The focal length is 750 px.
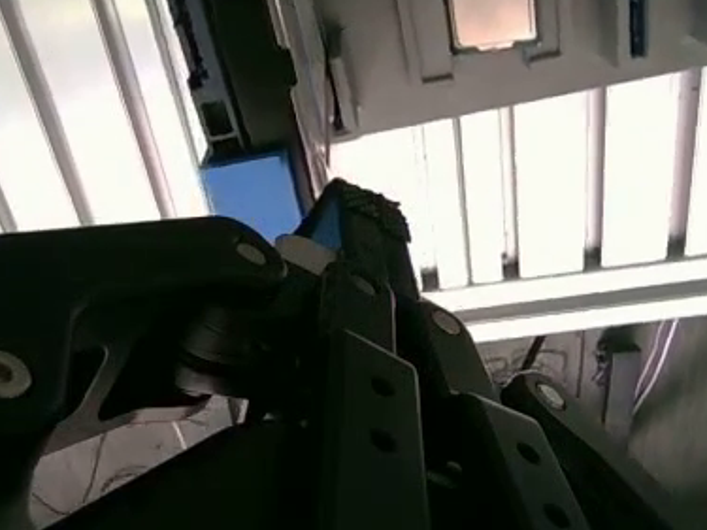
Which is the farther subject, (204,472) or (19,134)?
(19,134)

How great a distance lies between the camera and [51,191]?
13.73 inches

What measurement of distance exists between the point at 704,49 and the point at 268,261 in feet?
0.873

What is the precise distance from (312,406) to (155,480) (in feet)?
0.073

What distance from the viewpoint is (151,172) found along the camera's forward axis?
1.137 ft

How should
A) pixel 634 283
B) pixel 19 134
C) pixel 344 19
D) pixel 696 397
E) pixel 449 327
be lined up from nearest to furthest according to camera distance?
pixel 449 327
pixel 344 19
pixel 19 134
pixel 634 283
pixel 696 397

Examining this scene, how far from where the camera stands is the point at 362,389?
0.091m

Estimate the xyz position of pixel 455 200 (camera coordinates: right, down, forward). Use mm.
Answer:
(47, -30, 355)

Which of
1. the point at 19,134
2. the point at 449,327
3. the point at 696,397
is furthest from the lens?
the point at 696,397

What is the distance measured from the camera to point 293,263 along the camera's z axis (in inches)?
5.00

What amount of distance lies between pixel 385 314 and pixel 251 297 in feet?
0.073

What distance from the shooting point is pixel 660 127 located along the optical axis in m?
0.339

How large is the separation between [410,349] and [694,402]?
5.128ft

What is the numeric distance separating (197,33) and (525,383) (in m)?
0.100

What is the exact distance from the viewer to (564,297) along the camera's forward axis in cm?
38.8

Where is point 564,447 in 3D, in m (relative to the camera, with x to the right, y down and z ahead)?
(0.031, 0.027, 0.112)

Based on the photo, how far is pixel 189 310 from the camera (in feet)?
0.337

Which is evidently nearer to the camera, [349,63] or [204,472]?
[204,472]

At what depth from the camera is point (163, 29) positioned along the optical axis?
1.022ft

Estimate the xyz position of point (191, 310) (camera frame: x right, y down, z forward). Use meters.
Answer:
(-0.023, 0.006, 0.103)

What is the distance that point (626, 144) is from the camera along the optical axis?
343 mm

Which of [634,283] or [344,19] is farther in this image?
[634,283]

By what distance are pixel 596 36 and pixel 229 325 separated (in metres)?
0.248
